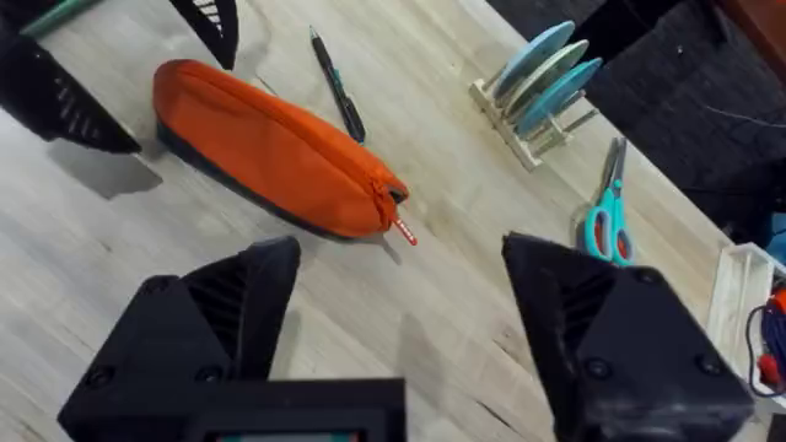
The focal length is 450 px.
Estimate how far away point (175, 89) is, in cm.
36.0
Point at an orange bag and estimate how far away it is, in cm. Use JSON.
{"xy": [247, 136], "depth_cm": 36.7}
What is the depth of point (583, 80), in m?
0.509
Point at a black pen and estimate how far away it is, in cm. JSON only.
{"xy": [353, 123], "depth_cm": 47.6}
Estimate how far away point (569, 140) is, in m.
0.571
